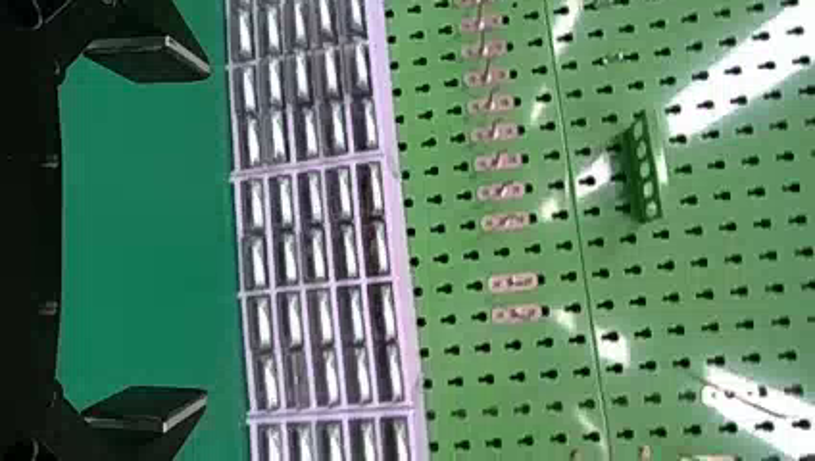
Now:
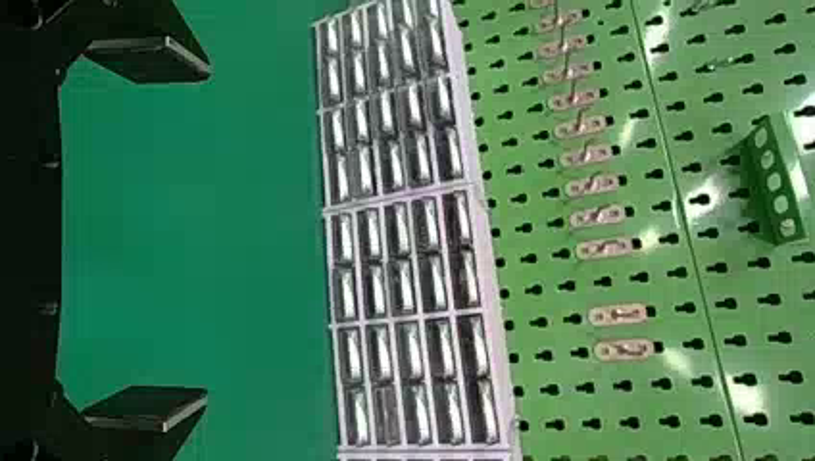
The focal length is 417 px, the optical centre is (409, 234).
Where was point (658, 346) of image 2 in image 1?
[544, 310]
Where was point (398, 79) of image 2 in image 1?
[315, 42]
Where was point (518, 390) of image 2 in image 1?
[423, 352]
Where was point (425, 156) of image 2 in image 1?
[341, 125]
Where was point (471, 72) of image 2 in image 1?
[391, 40]
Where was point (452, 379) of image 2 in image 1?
[362, 344]
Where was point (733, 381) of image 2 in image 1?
[601, 338]
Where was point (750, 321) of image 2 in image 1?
[618, 288]
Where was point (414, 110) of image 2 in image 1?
[330, 77]
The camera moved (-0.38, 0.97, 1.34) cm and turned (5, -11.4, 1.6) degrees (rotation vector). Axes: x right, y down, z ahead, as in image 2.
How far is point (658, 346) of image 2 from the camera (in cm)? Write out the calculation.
In image 1: (544, 310)
Lens distortion: small
With the camera's turn undone = (544, 310) rotated by (-5, 11.4, -1.6) degrees = (650, 352)
Shift in x = 650 - 658 = -8 px, too small to triangulate
Estimated depth: about 58.4 cm
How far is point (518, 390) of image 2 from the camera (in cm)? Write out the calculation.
In image 1: (423, 352)
Lens distortion: small
With the camera's turn undone = (423, 352) rotated by (-5, 11.4, -1.6) degrees = (514, 395)
Shift in y = 395 - 390 = 5 px, too small to triangulate
Estimated depth: about 63.7 cm
